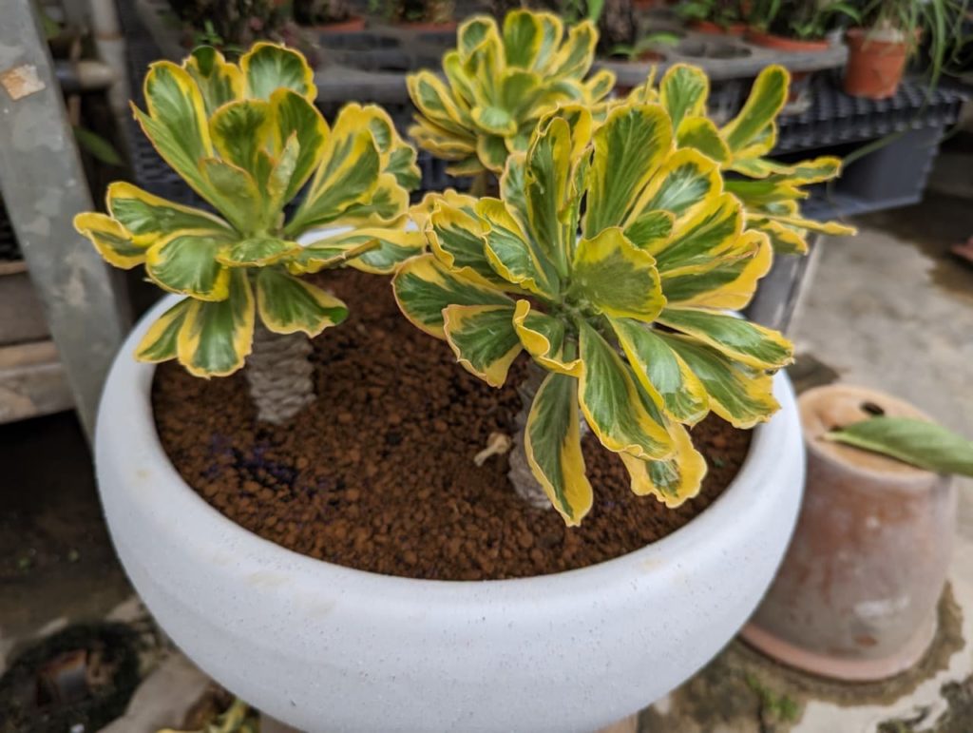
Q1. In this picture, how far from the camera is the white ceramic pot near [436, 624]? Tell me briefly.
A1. Close to 61.6 centimeters.

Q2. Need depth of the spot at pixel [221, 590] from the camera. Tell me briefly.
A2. 63.6 centimeters, roughly.

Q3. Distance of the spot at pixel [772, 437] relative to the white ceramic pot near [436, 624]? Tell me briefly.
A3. approx 26.8 centimeters

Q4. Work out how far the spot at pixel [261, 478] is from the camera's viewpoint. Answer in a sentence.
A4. The camera is 71.8 centimeters from the spot at pixel [261, 478].

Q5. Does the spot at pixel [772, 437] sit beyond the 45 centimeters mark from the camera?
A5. yes

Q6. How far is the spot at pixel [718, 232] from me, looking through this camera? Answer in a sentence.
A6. It's roughly 61.8 centimeters from the lens.

